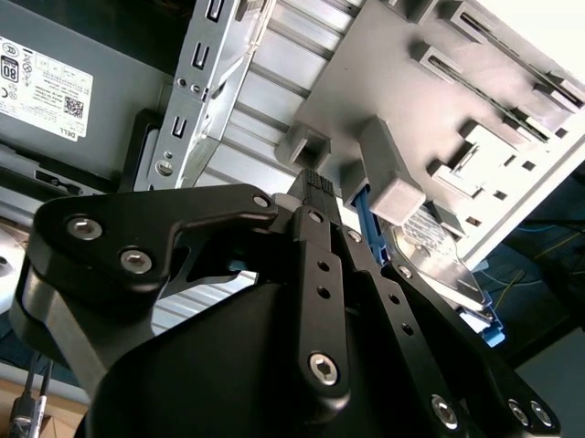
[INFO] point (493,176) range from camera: 15 in.
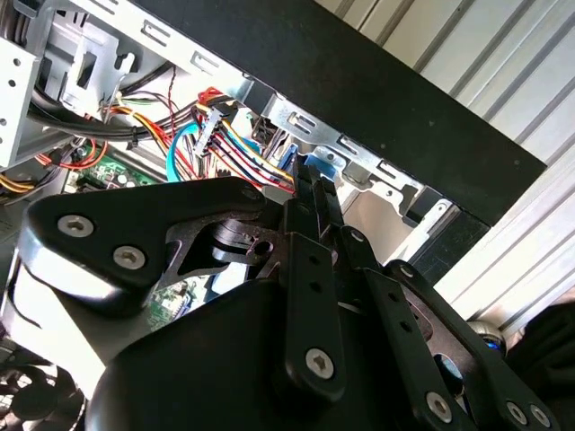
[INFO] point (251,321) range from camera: 3 in.
